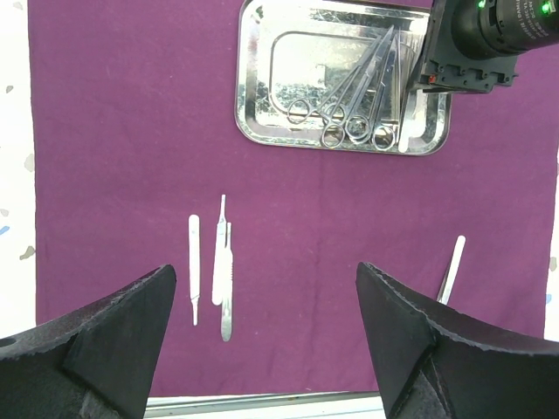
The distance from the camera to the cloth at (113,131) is 36.2cm.
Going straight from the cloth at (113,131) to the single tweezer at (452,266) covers 41.7cm.
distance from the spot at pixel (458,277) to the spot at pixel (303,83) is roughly 29.7cm
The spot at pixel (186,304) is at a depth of 38.1cm.
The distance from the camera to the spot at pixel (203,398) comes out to 39.2cm.
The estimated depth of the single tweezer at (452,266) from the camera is 41.0cm.
